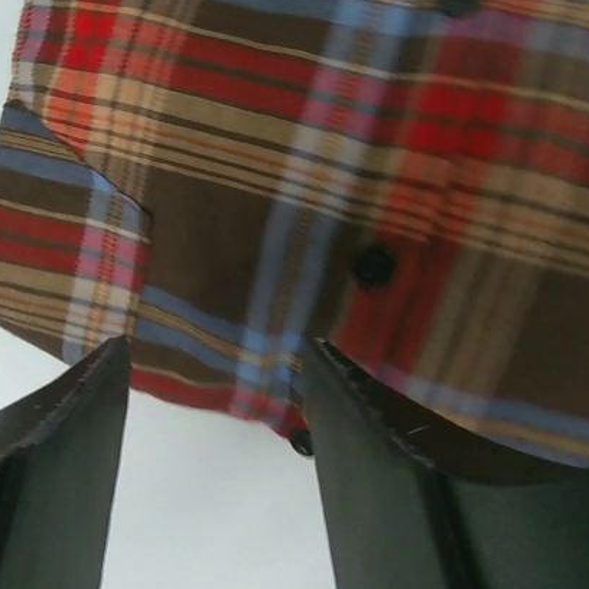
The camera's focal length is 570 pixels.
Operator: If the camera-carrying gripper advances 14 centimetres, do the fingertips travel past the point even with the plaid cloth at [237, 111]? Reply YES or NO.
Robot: YES
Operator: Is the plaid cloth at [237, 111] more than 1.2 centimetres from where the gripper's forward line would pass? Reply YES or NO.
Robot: YES
